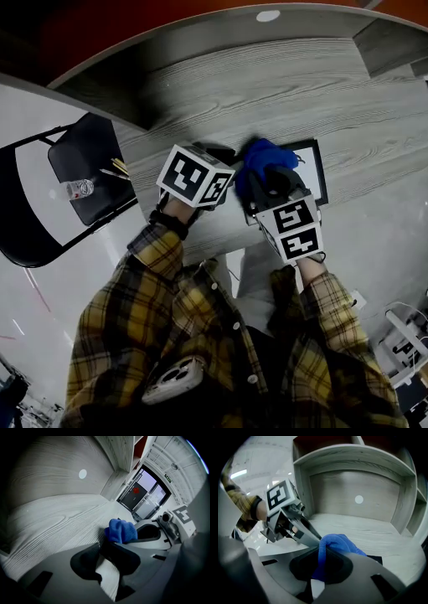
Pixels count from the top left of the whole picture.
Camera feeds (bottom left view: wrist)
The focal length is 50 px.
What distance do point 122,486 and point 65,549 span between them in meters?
0.786

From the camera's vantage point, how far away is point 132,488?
2342 millimetres

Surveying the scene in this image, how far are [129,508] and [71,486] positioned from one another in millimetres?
3349

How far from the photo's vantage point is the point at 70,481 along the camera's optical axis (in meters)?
0.155

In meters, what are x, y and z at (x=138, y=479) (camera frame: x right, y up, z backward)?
(1.784, 2.165, -1.860)

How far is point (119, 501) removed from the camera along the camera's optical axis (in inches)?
105.26

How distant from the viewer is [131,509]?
293.8cm

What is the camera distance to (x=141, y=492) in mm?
2255

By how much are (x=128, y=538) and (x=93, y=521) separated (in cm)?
11.2

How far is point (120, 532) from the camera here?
95 millimetres

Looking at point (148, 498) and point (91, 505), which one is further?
point (148, 498)

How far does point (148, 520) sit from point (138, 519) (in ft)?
11.031

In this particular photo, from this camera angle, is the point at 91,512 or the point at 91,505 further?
the point at 91,505

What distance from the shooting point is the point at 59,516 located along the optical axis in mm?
100

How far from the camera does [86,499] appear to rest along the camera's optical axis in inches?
9.49

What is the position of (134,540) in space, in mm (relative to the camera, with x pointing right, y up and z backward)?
(60, -40, -84)

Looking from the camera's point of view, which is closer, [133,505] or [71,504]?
[71,504]
